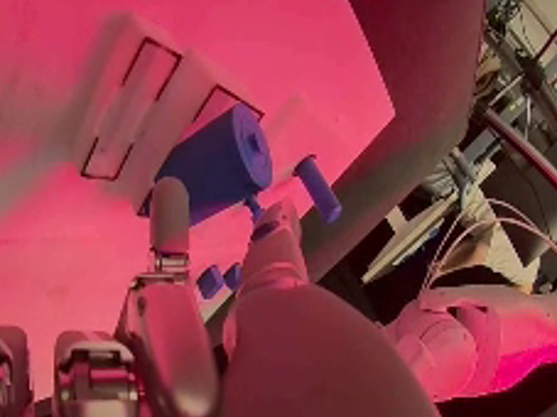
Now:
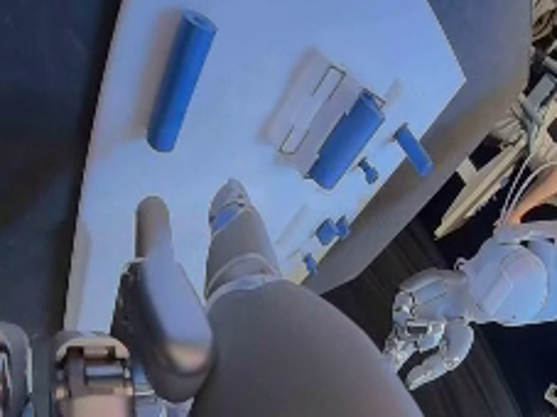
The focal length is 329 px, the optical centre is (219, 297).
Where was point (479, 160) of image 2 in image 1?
[410, 211]
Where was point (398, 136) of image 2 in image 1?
[300, 170]
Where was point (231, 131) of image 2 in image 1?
[10, 147]
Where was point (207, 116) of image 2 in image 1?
out of view
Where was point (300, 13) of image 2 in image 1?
out of view
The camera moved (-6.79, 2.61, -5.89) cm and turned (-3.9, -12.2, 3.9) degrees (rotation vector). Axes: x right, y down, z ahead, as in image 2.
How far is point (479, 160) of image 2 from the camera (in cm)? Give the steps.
Match in image 1: (410, 211)
Lens distortion: too large to triangulate
Depth: about 132.9 cm
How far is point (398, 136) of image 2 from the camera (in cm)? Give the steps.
Match in image 1: (300, 170)
Lens distortion: too large to triangulate
Depth: about 27.8 cm
